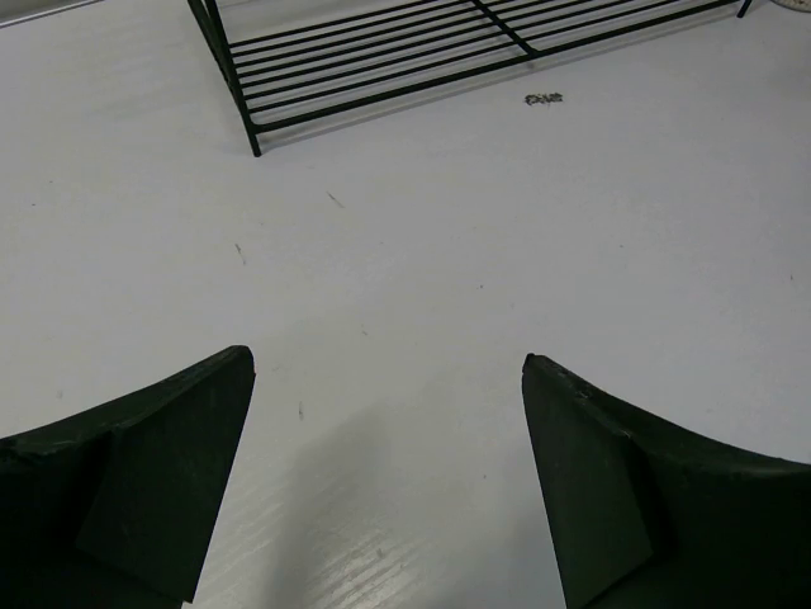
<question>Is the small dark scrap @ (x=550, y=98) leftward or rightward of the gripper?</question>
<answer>Going by the photo, right.</answer>
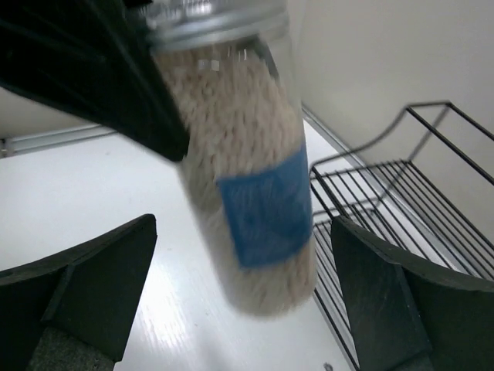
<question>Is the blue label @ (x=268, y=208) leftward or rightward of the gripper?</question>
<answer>Going by the photo, right.</answer>
